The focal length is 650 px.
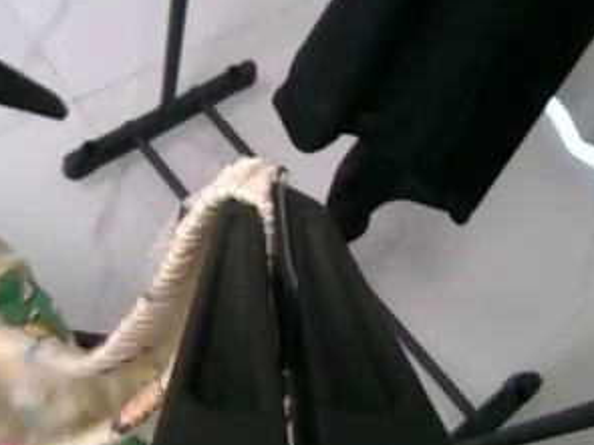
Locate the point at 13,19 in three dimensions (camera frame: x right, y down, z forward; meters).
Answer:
(-0.526, -0.379, 1.160)

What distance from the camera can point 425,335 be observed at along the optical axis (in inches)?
42.73

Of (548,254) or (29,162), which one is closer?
(29,162)

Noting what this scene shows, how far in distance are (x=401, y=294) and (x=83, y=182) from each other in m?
0.558

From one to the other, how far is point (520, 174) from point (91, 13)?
85.9 centimetres

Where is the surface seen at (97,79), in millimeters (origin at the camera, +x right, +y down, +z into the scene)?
(-359, -258, 1146)

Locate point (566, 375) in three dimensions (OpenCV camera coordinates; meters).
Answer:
(0.431, 0.247, 1.114)

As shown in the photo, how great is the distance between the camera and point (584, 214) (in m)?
1.264

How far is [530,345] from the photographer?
1.123 meters

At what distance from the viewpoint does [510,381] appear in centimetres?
107.1

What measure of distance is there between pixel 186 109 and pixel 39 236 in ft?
1.105

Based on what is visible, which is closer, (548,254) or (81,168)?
(81,168)

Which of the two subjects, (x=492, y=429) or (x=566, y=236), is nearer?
(x=492, y=429)

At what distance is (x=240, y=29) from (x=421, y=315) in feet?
2.085

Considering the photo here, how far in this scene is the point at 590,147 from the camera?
4.372 feet

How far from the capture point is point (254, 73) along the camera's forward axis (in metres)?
1.211

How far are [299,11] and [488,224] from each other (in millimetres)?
555

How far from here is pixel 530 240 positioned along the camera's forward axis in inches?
47.76

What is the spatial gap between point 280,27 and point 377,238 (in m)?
0.470

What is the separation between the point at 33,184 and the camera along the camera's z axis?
3.384ft

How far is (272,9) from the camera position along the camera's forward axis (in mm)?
1313
